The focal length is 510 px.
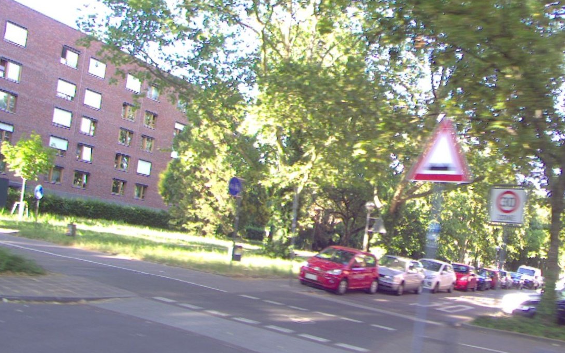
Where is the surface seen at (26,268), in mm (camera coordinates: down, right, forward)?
(1875, -5232, 11127)

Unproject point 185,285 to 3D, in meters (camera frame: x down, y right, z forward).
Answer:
(2.64, -2.40, 12.99)

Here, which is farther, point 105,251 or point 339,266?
point 105,251

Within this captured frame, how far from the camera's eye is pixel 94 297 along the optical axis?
31.7 ft

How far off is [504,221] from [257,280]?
805 centimetres

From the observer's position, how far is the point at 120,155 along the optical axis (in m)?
66.4

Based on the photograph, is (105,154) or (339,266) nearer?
(339,266)

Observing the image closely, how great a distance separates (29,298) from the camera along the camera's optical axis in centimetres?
898

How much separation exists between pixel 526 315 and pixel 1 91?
55856 millimetres

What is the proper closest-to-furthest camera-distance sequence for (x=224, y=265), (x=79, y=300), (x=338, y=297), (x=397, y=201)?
(x=79, y=300)
(x=338, y=297)
(x=224, y=265)
(x=397, y=201)

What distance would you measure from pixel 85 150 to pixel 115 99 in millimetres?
7021

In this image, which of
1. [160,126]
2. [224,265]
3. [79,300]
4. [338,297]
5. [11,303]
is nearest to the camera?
[11,303]

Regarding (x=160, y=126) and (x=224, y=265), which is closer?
(x=224, y=265)

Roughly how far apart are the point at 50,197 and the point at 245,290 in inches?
1685

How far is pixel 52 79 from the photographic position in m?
59.7

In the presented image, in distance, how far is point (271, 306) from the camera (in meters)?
11.2

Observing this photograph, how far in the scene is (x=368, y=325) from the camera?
10.2 meters

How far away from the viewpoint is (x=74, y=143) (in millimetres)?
61757

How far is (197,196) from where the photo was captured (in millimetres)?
48645

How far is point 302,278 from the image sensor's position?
16771 millimetres

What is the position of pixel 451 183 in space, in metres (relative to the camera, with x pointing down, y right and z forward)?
(0.07, 1.90, 5.67)

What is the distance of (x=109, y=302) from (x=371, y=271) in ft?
34.7

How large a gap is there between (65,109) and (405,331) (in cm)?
5808
